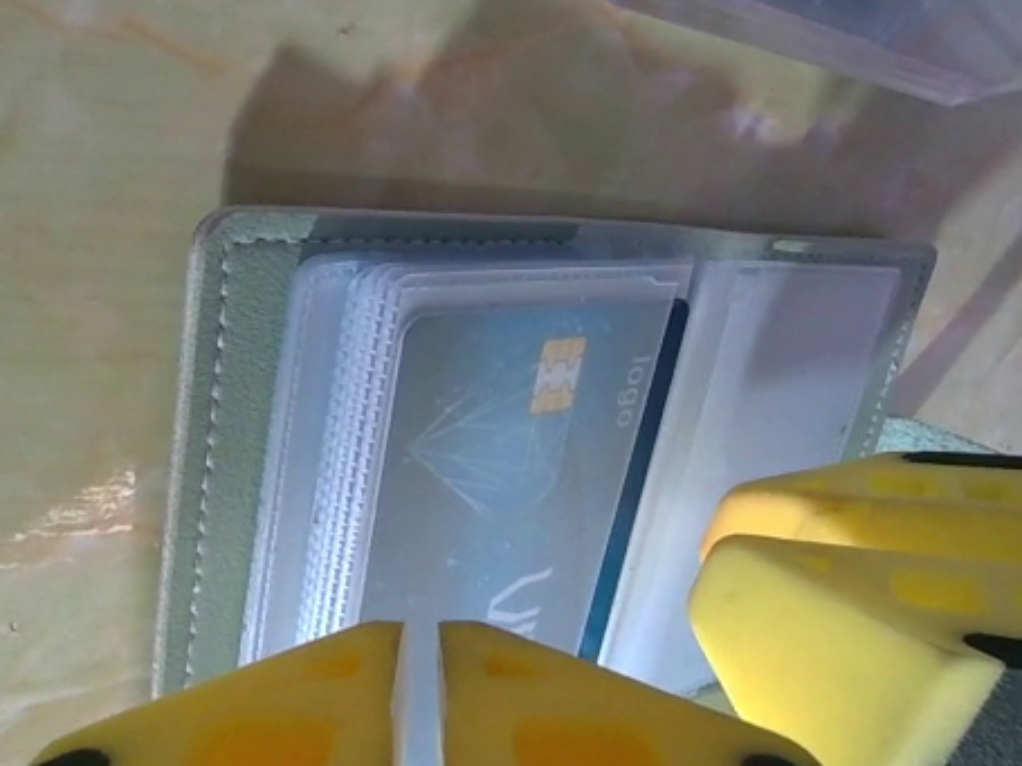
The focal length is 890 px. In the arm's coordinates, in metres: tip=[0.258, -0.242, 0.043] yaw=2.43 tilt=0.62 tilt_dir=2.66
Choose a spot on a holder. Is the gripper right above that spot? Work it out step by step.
Holder: pixel (205, 470)
Spot straight below the gripper: (331, 522)
Error right in the image ≈ -0.012 m
Error up in the image ≈ 0.007 m
Image right, in the arm's axes = (cos(yaw), sin(yaw)) = (cos(2.43), sin(2.43)) = (-0.757, 0.653)
Image up, in the arm's axes = (-sin(yaw), cos(yaw)) = (-0.653, -0.757)
Move = error right × image right + error up × image up = -0.012 × (-0.757, 0.653) + 0.007 × (-0.653, -0.757) = (0.005, -0.013) m
New position = tip + move = (0.258, -0.242) + (0.005, -0.013) = (0.263, -0.255) m
Distance to move = √(0.005² + (-0.013)²) = 0.014 m
Lined up (within 0.02 m)? 0.014 < 0.02, so yes
